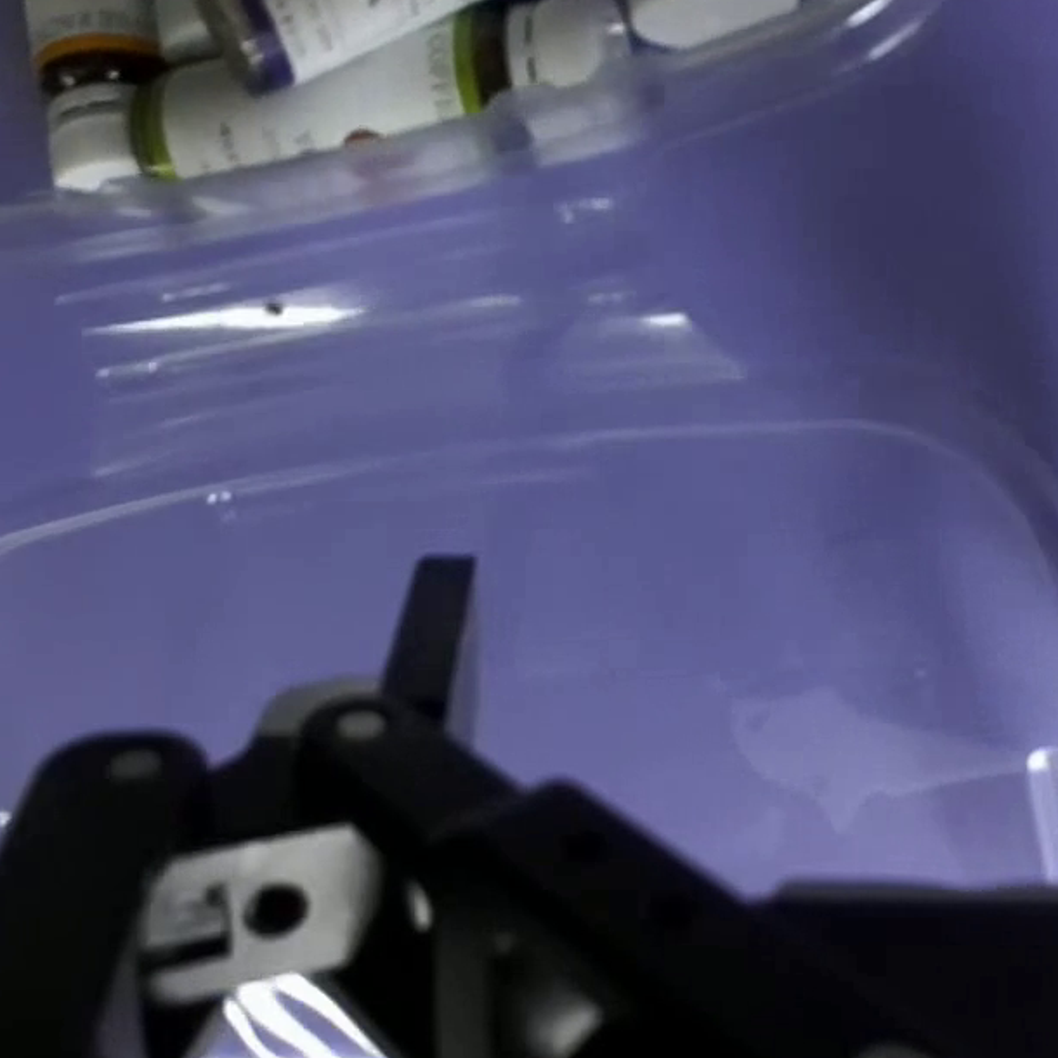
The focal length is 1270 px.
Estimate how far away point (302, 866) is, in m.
0.112
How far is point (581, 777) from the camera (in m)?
0.201
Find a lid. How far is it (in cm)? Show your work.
Position in the image: (91, 141)
Endpoints: (89, 86), (97, 188)
Size in pixels = √((97 - 89)² + (188 - 86)²) = 102 px
Physical size ≈ 1.6 cm
Depth = focal length · physical size / size in pixels = 1270 · 1.6 / 102 = 19.9 cm
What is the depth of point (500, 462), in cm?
20.9
